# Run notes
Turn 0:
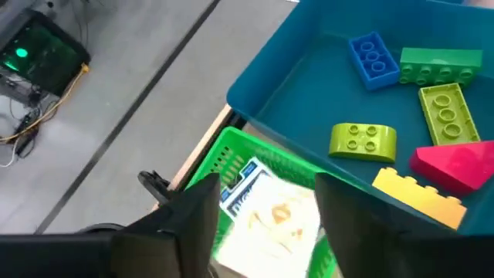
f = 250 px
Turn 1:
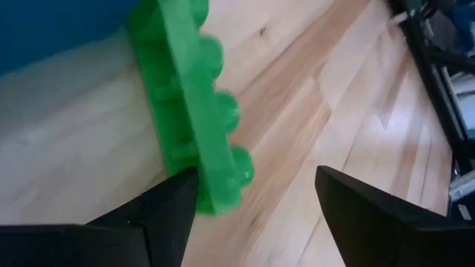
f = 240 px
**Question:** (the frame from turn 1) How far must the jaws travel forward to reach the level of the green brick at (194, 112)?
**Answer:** 0.6cm ahead.

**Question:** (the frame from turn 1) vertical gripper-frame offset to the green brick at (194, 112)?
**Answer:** Go 2.9cm up.

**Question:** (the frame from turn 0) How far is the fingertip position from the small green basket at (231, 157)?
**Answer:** Around 17.1cm, I'd say.

